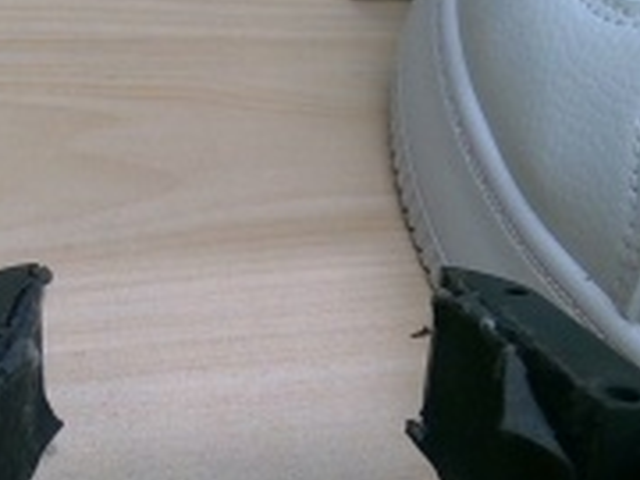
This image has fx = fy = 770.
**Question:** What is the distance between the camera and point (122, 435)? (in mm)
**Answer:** Around 126 millimeters.

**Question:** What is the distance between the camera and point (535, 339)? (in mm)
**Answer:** Around 86 millimeters.

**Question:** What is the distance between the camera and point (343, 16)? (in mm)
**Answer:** Around 230 millimeters.

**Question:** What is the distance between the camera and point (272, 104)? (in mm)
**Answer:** Around 195 millimeters.

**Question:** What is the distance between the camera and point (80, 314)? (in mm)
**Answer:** Around 140 millimeters.

